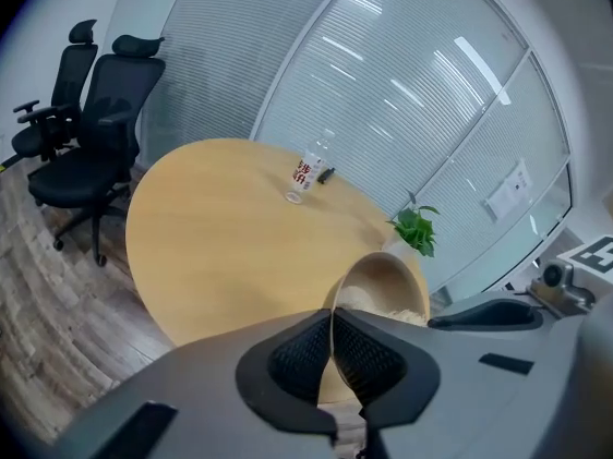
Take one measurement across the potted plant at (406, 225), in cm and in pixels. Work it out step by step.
Actual size ≈ 13.9 cm
Opposite edges: (389, 221), (433, 232)
Size in the image = √((433 − 389)² + (232 − 221)²) = 45 px
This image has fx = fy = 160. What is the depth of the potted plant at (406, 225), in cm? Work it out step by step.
Distance from the camera = focal length × actual size / size in the image = 160 × 13.9 / 45 = 49.4 cm
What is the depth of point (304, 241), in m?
0.40
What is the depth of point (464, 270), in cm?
137.1
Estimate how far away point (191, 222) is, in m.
0.26
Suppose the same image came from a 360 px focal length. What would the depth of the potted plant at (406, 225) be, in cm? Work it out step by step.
Distance from the camera = focal length × actual size / size in the image = 360 × 13.9 / 45 = 111.2 cm
